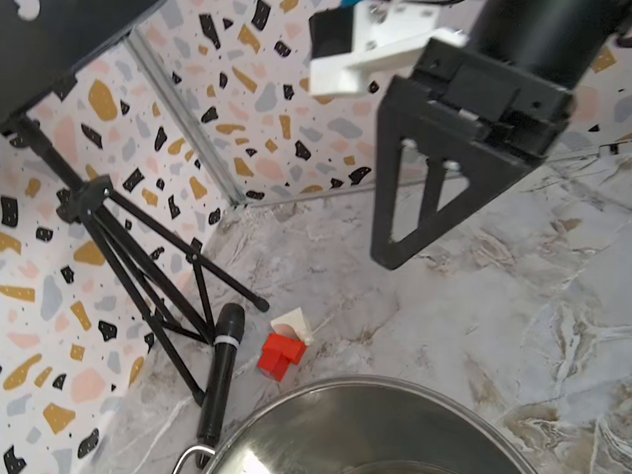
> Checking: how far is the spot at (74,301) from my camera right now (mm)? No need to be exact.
631 mm
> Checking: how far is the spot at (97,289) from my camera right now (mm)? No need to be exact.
670 mm
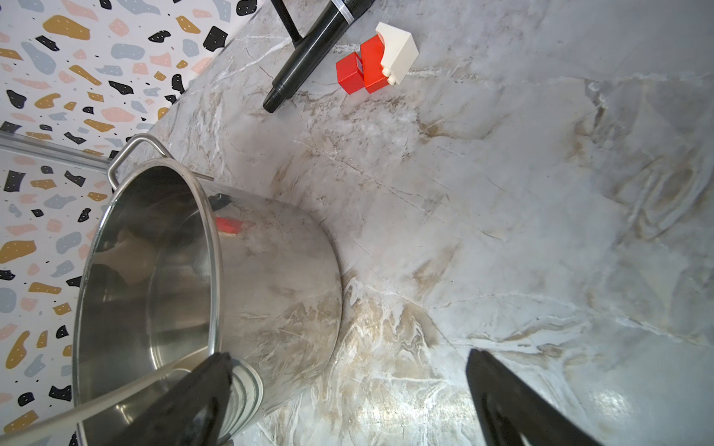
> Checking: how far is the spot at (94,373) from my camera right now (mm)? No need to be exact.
262 mm
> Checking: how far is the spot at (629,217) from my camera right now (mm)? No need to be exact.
187 mm
